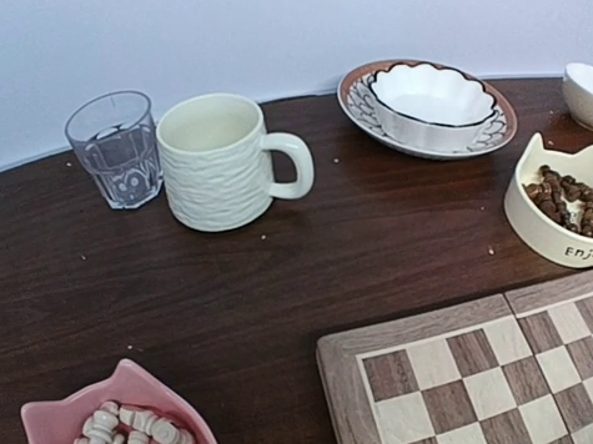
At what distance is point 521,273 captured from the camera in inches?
12.80

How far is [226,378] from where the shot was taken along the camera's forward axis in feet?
0.898

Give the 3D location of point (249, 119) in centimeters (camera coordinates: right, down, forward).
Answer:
(-4.1, -8.9, 35.7)

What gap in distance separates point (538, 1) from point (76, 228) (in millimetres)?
699

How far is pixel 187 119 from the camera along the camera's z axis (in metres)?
0.361

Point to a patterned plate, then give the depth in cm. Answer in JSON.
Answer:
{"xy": [355, 100], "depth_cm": 45.7}

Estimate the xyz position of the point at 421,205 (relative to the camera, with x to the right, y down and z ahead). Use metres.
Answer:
(0.117, -0.017, 0.383)

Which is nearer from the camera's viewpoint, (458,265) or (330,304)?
(330,304)

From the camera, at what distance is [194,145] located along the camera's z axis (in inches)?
14.58

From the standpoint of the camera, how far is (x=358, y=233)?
36.2 cm

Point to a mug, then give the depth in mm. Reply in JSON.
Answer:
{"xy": [215, 162], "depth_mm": 314}

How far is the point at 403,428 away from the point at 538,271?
0.200 metres

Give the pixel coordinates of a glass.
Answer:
(114,149)

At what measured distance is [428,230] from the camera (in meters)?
0.362

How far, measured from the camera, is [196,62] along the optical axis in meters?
0.477

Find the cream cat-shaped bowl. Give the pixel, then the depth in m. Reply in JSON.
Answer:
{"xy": [533, 221], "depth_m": 0.331}

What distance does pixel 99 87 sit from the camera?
1.501 ft

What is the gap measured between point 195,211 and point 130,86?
9.13 inches

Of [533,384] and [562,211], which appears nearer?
[533,384]

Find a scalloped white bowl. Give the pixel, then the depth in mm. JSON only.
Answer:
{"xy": [432, 96], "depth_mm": 477}

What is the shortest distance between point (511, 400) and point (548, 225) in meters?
0.164

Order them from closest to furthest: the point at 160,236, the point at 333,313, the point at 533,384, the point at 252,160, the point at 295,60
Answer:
the point at 533,384 < the point at 333,313 < the point at 252,160 < the point at 160,236 < the point at 295,60
